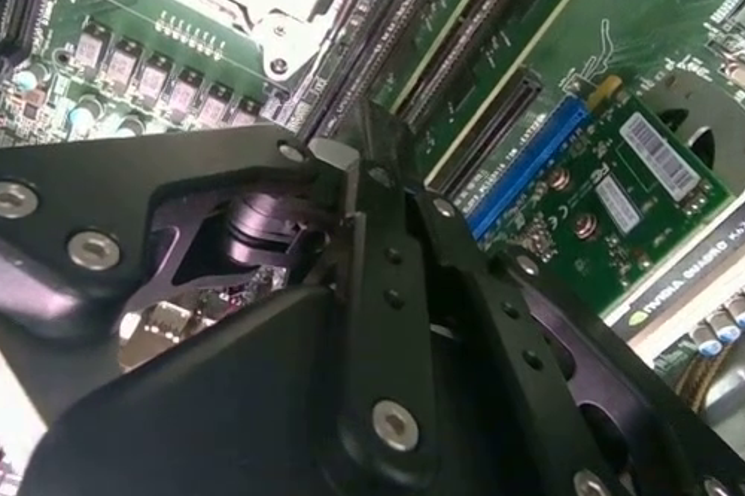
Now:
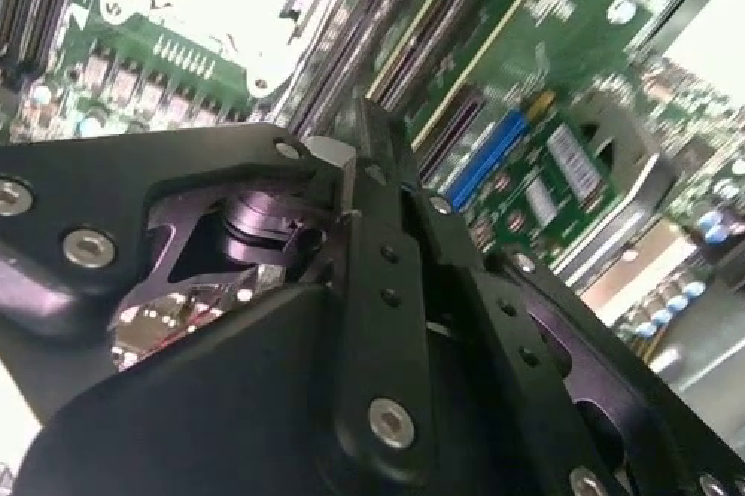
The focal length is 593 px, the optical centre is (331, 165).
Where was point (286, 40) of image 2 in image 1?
[310, 15]
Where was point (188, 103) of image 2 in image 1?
[194, 89]
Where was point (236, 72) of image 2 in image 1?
[250, 53]
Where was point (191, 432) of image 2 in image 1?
on the gripper
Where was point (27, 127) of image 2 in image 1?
[11, 117]
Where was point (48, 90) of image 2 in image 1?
[34, 74]
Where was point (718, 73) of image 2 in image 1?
out of view
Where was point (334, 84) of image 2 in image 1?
[364, 66]
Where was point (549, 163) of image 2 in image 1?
[623, 157]
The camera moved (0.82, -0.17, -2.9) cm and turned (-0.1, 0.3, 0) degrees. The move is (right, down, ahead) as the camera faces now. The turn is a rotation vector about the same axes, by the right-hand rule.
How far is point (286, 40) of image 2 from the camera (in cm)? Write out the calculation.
Match in image 1: (310, 15)
Lens distortion: small
Without the rotation = (310, 15) rotated by (0.1, -0.3, 0) degrees = (307, 14)
Parallax in y = 14 − 40 = -26 px
Pixels from centre = 14 − 165 = -151 px
Depth = (focal length × move down − pixels from centre × move ahead) / parallax = (593 × (-0.17) − (-151) × (-2.9)) / (-26) = (-100.81 − 437.9) / (-26) = -538.71 / (-26) = 20.7 cm
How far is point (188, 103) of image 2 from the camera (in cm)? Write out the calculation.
Match in image 1: (194, 89)
Lens distortion: small
Without the rotation = (194, 89) rotated by (0.1, -0.3, 0) degrees = (191, 88)
Parallax in y = 88 − 103 = -15 px
Pixels from centre = 88 − 165 = -77 px
Depth = (focal length × move down − pixels from centre × move ahead) / parallax = (593 × (-0.17) − (-77) × (-2.9)) / (-15) = (-100.81 − 223.3) / (-15) = -324.11 / (-15) = 21.6 cm
